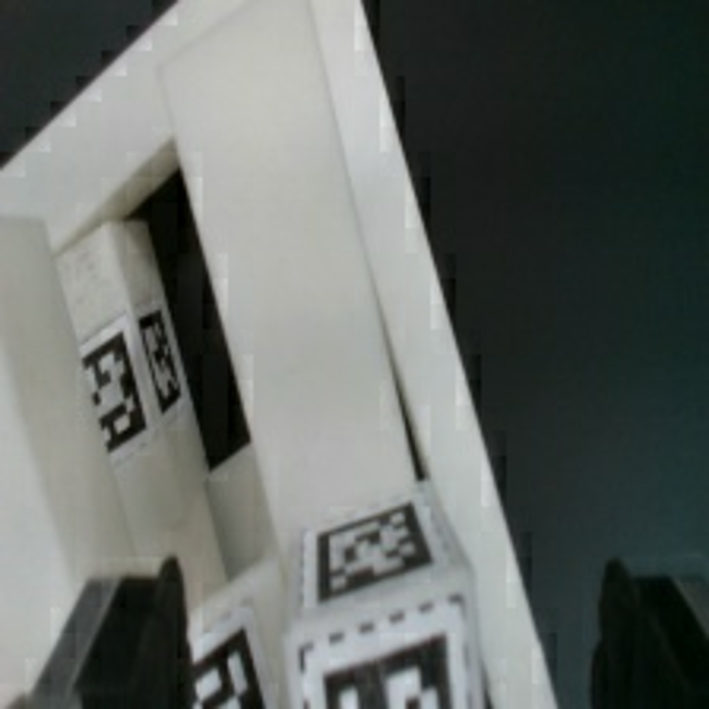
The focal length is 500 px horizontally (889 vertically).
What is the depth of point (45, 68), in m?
0.18
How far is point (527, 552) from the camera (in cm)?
21.4
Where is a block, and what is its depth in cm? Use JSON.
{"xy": [384, 612], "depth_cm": 8.2}
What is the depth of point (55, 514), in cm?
10.5
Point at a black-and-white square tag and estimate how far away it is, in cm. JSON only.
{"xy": [109, 368], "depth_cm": 17.3}
